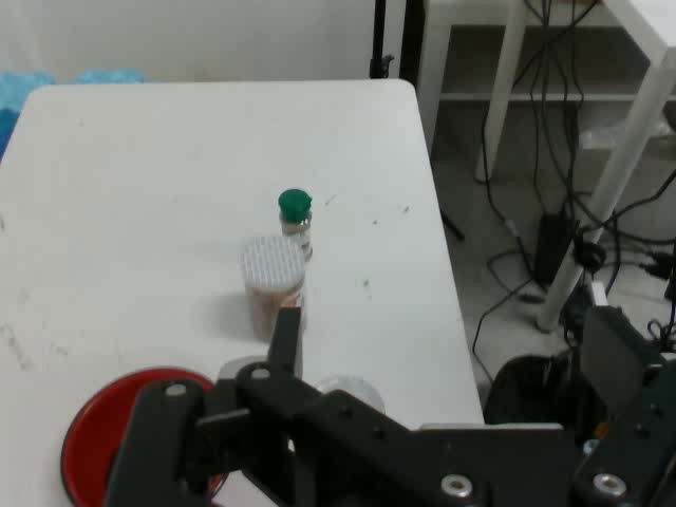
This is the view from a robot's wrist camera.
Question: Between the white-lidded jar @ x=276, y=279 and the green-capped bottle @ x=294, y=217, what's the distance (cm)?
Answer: Approx. 11.4 cm.

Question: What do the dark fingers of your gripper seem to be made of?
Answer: They seem to be made of black plastic, with metal screws.

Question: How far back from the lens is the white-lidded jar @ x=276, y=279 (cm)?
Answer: Approx. 62.6 cm.

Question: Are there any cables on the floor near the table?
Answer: Yes, several dark cables are on the floor beside the table.

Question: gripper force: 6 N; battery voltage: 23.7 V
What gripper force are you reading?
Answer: The gripper force reads 6 N.

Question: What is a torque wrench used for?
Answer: It is used to tighten bolts or nuts to a specific torque.

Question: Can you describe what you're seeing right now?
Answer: A black gripper is held over a white table with a few small containers and a red bowl on it, and there are tangled cables on the floor to the right.

